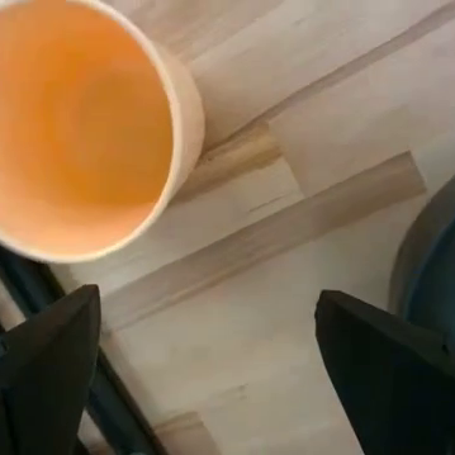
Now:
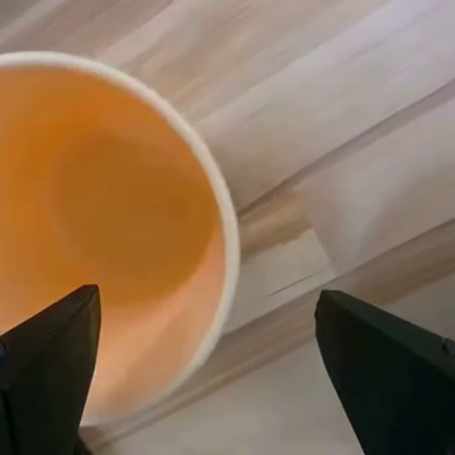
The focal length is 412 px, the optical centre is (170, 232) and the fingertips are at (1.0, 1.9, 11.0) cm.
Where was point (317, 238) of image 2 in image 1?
[288, 165]
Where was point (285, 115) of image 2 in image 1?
[264, 57]
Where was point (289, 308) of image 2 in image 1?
[263, 224]
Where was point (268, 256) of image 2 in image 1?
[246, 179]
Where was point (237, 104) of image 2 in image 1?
[225, 46]
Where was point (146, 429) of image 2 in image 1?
[142, 322]
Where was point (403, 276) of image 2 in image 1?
[360, 202]
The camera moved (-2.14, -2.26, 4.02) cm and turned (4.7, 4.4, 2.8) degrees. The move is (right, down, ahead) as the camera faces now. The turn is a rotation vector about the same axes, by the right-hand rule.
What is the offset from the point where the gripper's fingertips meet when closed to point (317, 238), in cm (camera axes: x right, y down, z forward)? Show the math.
Same point in image 1: (288, 165)
Lens distortion: small
Corrected for the turn = (288, 165) rotated by (-4.7, -4.4, -2.8) degrees = (251, 195)
Parallax in x = 251 - 317 = -66 px
Pixels from centre = 251 - 170 = 81 px
Depth = (focal length * move right - pixels from centre * move ahead) / parallax = (412 * (-2.14) - 81 * 4.02) / (-66) = (-881.68 - 325.62) / (-66) = -1207.3 / (-66) = 18.3 cm
Right of the camera = (x - centre x) * depth / focal length = (317 - 170) * 18.3 / 412 = 6.5 cm
Down from the camera = (y - centre y) * depth / focal length = (238 - 232) * 18.3 / 412 = 0.3 cm
From the fingertips = (right, down, depth) - fingertips = (6.5, 0.3, 18.3) - (1.0, 1.9, 11.0) = (5.5, -1.6, 7.3) cm
If I closed now, would that point be between the fingertips? no
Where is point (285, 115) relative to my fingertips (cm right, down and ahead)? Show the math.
Same point in image 1: (264, 57)
Lens distortion: small
Corrected for the turn = (264, 57) rotated by (-4.7, -4.4, -2.8) degrees = (221, 94)
Parallax in x = 221 - 285 = -64 px
Pixels from centre = 221 - 170 = 51 px
Depth = (focal length * move right - pixels from centre * move ahead) / parallax = (412 * (-2.14) - 51 * 4.02) / (-64) = (-881.68 - 205.02) / (-64) = -1086.7 / (-64) = 17.0 cm
Right of the camera = (x - centre x) * depth / focal length = (285 - 170) * 17.0 / 412 = 4.7 cm
Down from the camera = (y - centre y) * depth / focal length = (115 - 232) * 17.0 / 412 = -4.8 cm
From the fingertips = (right, down, depth) - fingertips = (4.7, -4.8, 17.0) - (1.0, 1.9, 11.0) = (3.7, -6.7, 6.0) cm
If I closed now, would that point be between the fingertips? no
